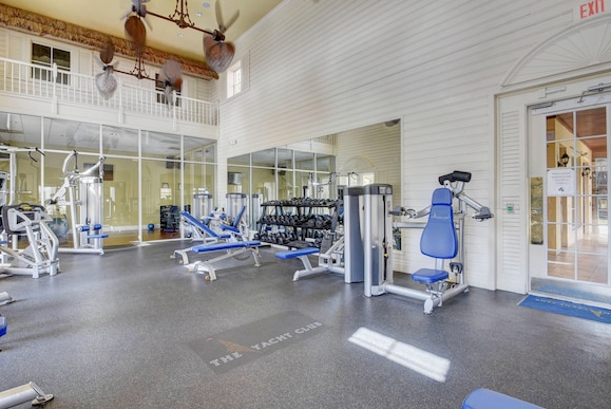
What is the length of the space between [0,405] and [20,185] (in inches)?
387

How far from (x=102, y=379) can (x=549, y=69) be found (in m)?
5.23

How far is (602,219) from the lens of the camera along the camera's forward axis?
3.48 metres

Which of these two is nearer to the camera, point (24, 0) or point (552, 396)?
point (552, 396)

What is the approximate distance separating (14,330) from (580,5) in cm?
658

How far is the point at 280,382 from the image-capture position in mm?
2022

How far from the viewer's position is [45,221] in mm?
5427

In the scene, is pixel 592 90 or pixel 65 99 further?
pixel 65 99

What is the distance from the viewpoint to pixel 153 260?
20.1 feet

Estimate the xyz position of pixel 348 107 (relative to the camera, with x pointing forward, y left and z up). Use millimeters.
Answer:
(5850, -818, 1860)

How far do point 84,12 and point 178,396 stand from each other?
10.0 metres

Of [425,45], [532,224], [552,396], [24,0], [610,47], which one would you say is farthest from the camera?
[24,0]

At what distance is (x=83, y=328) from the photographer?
2826mm

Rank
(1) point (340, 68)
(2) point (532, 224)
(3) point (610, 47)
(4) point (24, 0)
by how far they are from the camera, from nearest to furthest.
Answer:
(3) point (610, 47)
(2) point (532, 224)
(1) point (340, 68)
(4) point (24, 0)

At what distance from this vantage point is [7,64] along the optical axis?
7873 mm

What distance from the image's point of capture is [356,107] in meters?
5.71

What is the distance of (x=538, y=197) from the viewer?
12.8 feet

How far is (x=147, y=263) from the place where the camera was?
5806 millimetres

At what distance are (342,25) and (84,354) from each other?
20.9 ft

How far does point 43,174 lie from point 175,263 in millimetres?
5092

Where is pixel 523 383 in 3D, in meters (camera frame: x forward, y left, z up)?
(2.06, -1.40, -1.14)

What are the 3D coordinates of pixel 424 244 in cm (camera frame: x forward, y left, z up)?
(372, -141, -47)

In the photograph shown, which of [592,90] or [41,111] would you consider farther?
[41,111]
